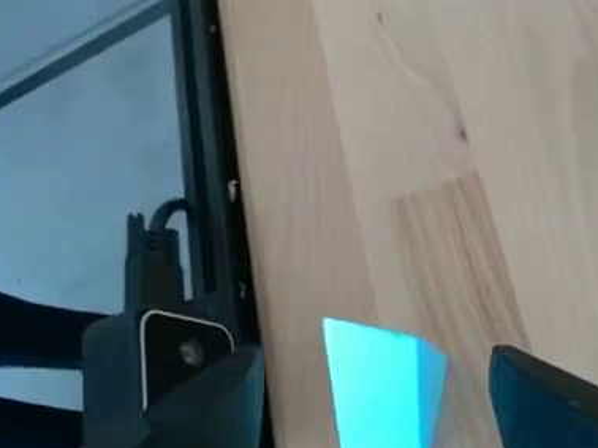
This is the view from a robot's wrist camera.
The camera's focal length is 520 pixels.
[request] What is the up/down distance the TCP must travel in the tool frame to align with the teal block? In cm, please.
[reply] Target offset 3.1 cm down.
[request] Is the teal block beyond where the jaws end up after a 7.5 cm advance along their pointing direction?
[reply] no
